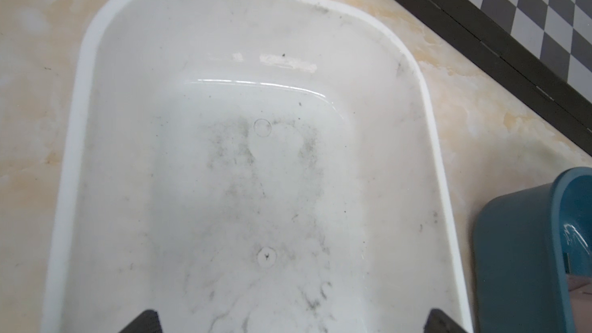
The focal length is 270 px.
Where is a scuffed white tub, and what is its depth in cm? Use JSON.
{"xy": [253, 208], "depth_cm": 17.1}
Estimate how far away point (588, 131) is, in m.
0.272
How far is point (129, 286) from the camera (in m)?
0.139
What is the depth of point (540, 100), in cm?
26.8
